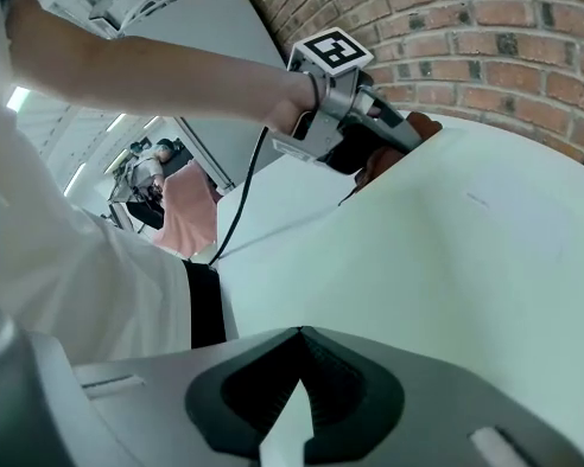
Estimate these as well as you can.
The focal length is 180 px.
Distance of the cloth @ (423, 126) from camera < 430 millimetres? Return JSON.
=> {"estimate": true}
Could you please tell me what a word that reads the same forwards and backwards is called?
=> A palindrome
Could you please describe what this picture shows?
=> A person's arm reaches over a white table with a hand-held gripper device holding a brown item near a brick wall, while another gripper's dark jaws appear at the bottom edge and someone sits in the background.
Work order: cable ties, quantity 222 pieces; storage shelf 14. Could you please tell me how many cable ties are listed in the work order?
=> The work order lists 222 cable ties.
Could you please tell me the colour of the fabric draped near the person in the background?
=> Pink
please estimate depth for the point at (264, 257)
[millimeters] A rough figure will do. Return JSON.
=> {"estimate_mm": 270}
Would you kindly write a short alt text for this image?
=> A gripper's view of a white tabletop as an arm works with a second gripper device.
Along the viewing direction, how far away is the point at (208, 199)? [millimeters] A rough figure will do. Return JSON.
=> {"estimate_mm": 1294}
